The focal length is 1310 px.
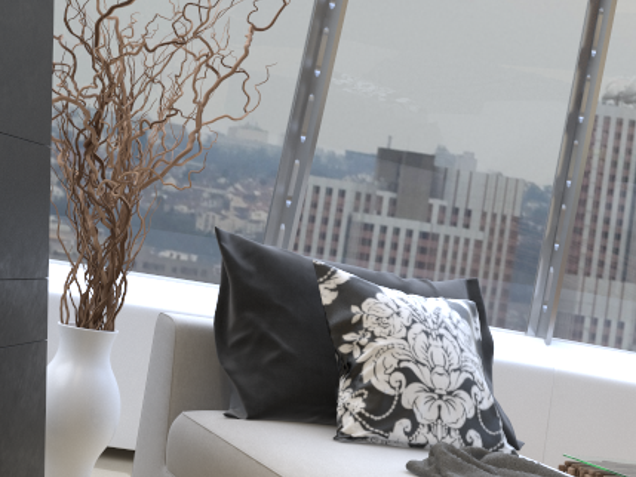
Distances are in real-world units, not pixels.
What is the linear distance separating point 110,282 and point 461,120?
197cm

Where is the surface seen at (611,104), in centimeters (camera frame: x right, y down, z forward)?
(130, -60, 594)

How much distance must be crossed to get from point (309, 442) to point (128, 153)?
1499 mm

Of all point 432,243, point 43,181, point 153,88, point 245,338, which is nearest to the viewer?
point 43,181

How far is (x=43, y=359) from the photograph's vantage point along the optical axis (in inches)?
164

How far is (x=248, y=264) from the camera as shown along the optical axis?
13.9ft

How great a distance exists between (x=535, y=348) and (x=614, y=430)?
1.61 ft

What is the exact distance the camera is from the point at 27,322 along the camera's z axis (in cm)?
394

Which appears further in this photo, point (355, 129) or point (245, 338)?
point (355, 129)

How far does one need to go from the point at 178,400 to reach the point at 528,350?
211 cm

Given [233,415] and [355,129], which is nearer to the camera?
[233,415]

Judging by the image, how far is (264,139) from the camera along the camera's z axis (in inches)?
228

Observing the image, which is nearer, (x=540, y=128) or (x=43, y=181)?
(x=43, y=181)

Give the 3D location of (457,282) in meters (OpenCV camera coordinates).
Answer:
(0.48, 0.15, 4.65)

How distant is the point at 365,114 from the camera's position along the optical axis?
230 inches

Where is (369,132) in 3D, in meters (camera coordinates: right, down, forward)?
(0.23, -0.47, 5.87)

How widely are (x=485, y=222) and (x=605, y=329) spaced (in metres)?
0.73

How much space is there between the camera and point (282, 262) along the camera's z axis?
426cm

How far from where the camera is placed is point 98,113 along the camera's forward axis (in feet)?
14.6

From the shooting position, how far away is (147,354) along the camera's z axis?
17.7 ft

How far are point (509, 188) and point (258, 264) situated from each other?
2119 millimetres

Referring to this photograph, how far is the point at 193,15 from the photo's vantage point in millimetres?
5573

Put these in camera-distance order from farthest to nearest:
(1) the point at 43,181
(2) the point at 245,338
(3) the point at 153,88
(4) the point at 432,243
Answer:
(4) the point at 432,243 → (3) the point at 153,88 → (2) the point at 245,338 → (1) the point at 43,181
